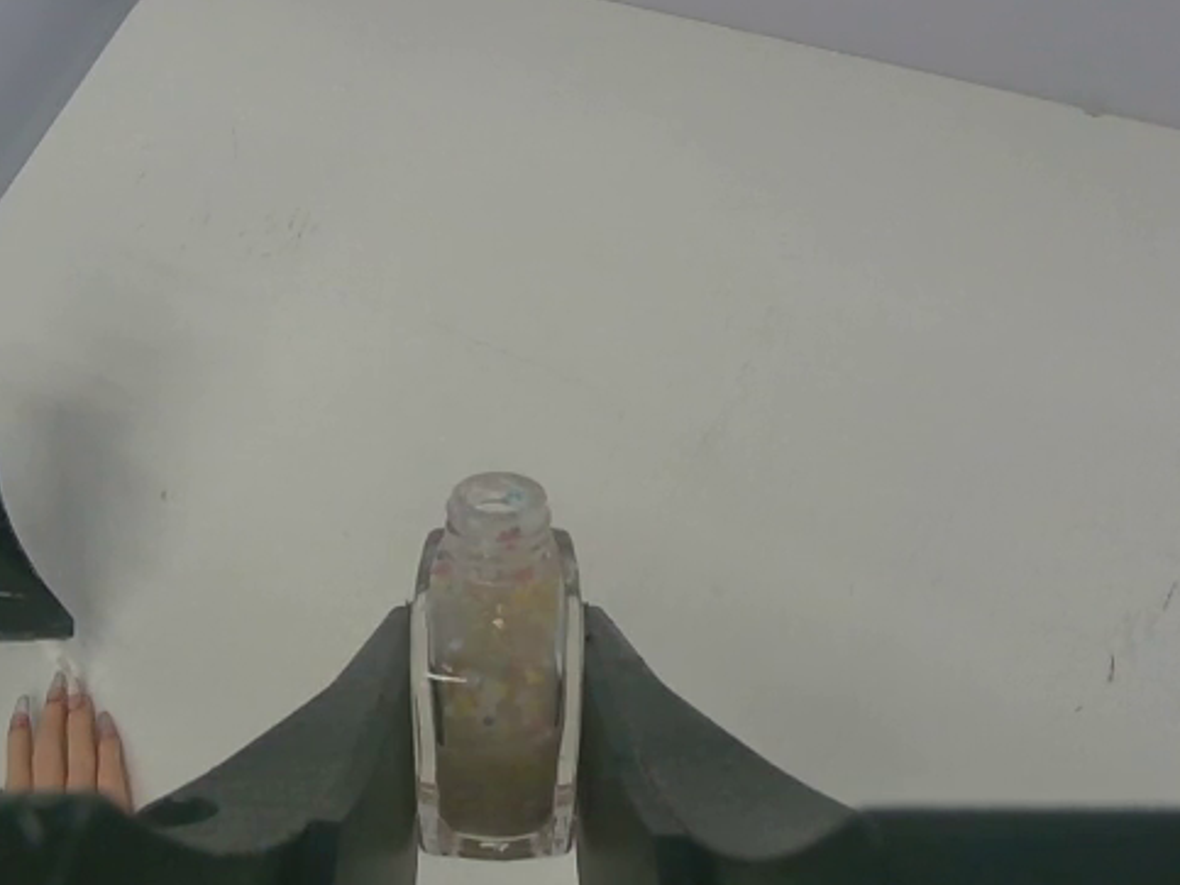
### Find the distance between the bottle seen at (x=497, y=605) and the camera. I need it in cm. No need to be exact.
about 11 centimeters

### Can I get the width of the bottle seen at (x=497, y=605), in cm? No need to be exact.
about 2 centimeters

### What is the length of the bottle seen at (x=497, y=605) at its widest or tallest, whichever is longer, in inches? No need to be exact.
about 2 inches

